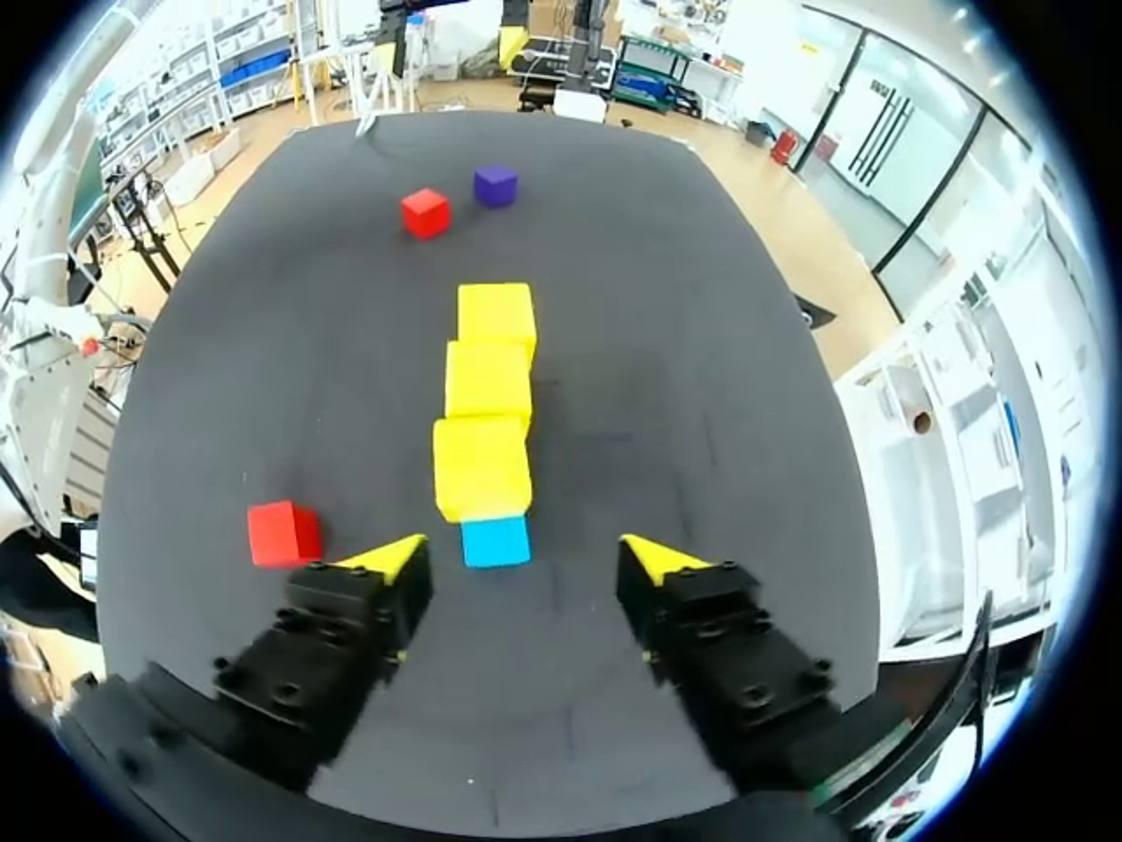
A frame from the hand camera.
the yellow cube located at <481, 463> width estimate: 3.0 cm
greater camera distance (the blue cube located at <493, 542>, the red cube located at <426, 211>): The red cube
